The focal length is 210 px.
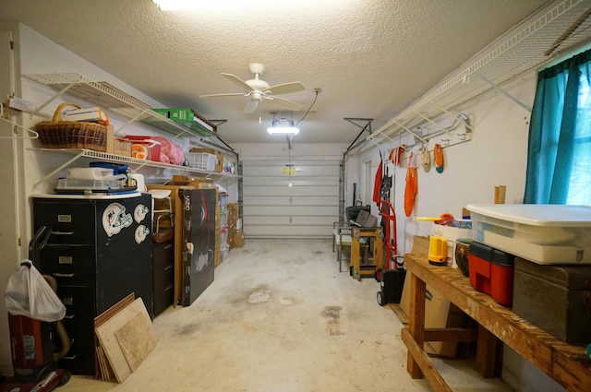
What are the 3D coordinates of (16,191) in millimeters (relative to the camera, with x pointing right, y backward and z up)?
(-2033, -1560, 34)

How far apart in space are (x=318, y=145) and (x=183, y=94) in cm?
387

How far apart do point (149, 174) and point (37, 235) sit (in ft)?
4.93

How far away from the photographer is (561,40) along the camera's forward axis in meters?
1.18

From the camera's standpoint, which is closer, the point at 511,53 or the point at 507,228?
the point at 507,228

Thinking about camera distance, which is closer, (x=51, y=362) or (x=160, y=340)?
(x=51, y=362)

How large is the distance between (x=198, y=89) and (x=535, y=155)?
3162mm

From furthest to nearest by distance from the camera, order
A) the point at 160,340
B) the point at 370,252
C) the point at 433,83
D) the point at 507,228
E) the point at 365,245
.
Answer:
the point at 370,252 → the point at 365,245 → the point at 433,83 → the point at 160,340 → the point at 507,228

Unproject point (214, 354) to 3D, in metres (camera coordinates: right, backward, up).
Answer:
(-0.69, -1.84, -1.36)

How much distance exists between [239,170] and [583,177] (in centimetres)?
592

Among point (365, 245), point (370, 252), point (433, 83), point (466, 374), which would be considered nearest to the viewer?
point (466, 374)

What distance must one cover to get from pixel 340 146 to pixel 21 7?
5.52 m

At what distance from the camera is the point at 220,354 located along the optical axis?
1841 millimetres

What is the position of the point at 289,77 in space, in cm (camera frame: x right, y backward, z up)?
(-6, -227, 126)

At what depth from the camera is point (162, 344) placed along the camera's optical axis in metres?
1.95

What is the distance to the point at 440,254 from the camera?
4.48 ft

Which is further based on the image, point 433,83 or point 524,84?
point 433,83

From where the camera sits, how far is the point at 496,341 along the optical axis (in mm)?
1565

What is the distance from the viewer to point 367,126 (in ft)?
13.2

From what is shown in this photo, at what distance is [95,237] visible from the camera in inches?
62.5

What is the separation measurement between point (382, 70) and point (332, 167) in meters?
3.92

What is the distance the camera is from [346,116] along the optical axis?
362 centimetres

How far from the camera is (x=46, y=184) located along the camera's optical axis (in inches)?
67.6
